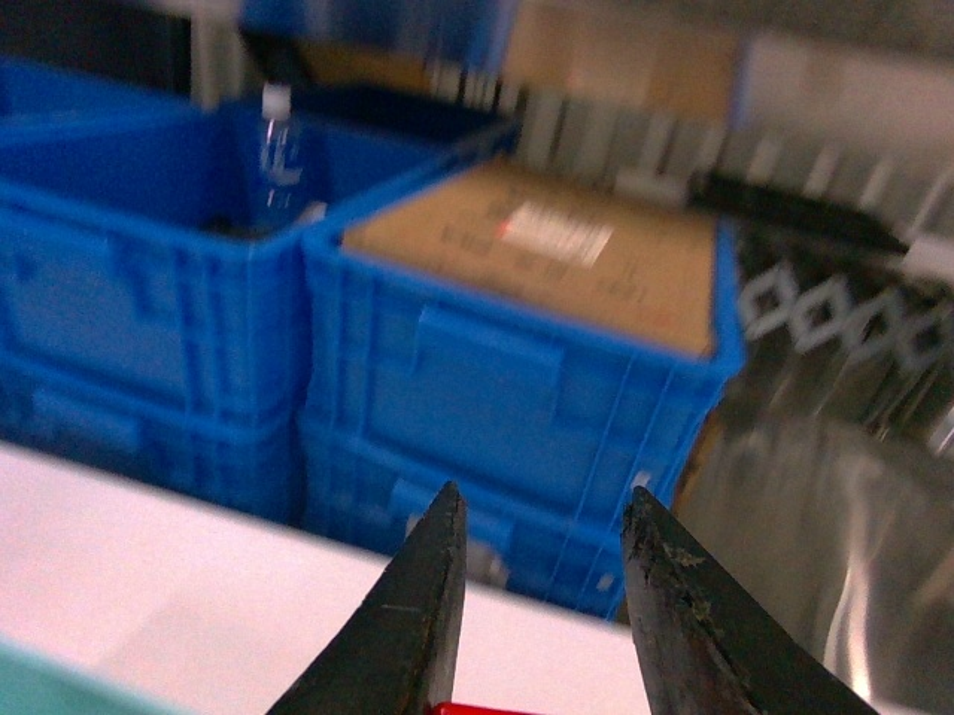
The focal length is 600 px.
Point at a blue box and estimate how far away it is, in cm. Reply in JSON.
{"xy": [558, 413], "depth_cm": 42.7}
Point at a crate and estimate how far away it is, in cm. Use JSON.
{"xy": [368, 492], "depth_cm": 51.8}
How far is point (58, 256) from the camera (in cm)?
42.2
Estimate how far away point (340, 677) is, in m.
0.062
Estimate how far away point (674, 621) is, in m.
0.077
